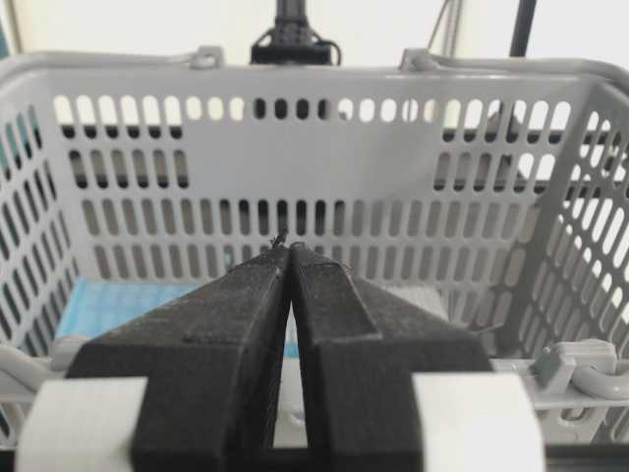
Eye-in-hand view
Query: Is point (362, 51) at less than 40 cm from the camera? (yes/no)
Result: no
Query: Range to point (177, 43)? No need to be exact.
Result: 105 cm
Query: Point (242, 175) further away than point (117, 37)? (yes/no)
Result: no
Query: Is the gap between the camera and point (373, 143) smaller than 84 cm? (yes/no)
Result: yes
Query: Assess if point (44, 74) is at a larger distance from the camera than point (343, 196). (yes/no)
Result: no
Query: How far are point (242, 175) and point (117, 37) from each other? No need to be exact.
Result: 70 cm
